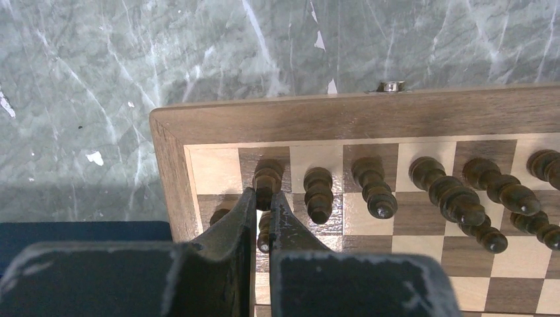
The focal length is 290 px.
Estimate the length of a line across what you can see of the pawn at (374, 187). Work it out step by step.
Actual size ≈ 1.2 cm
Opposite edges: (362, 193), (386, 183)
Size in the image = √((386 − 362)² + (193 − 183)²) = 26 px
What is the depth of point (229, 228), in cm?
9.0
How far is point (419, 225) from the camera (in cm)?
17.3
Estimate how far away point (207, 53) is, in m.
0.179
